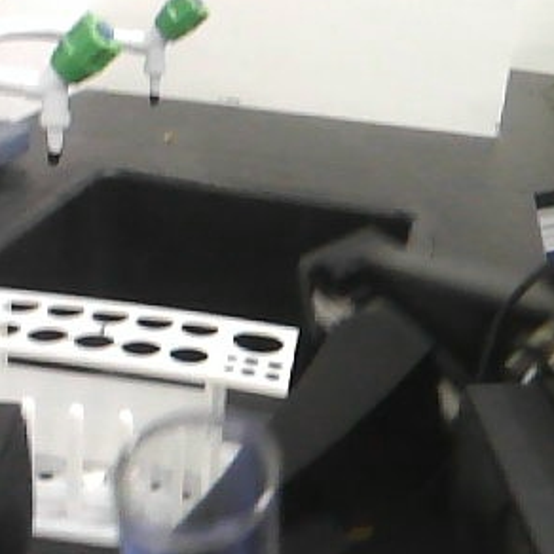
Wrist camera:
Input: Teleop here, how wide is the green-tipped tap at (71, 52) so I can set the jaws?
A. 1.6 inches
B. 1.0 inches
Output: A
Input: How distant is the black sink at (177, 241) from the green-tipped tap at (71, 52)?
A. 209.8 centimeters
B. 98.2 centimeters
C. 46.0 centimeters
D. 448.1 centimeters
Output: C
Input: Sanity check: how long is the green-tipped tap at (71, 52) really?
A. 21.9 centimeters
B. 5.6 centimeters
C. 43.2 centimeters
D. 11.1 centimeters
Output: B
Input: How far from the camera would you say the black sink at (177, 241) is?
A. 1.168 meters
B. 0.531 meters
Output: A
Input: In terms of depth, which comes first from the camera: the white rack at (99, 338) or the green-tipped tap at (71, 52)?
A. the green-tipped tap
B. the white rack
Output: B
